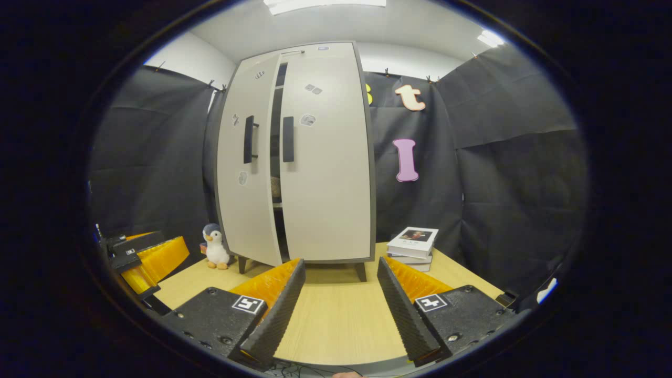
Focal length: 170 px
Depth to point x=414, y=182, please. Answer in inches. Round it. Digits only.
39
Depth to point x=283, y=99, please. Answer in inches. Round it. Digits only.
16
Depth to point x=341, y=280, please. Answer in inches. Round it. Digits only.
20
